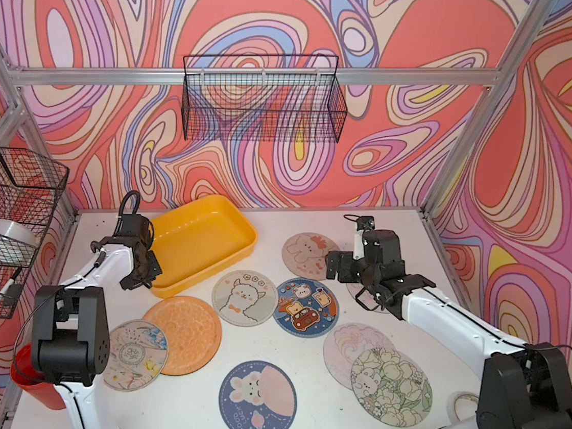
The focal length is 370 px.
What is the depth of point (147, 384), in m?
0.873
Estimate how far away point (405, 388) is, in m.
0.865
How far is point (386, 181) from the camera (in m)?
1.194
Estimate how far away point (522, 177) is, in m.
0.864
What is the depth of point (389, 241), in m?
0.680
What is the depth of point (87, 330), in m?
0.520
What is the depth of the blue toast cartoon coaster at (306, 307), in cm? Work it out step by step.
Endpoints: (273, 307), (339, 307)
Real span ~ 17.9 cm
Apparent span = 339 - 273 = 66 px
Depth = focal length * real span / apparent span = 370 * 17.9 / 66 = 100.3 cm
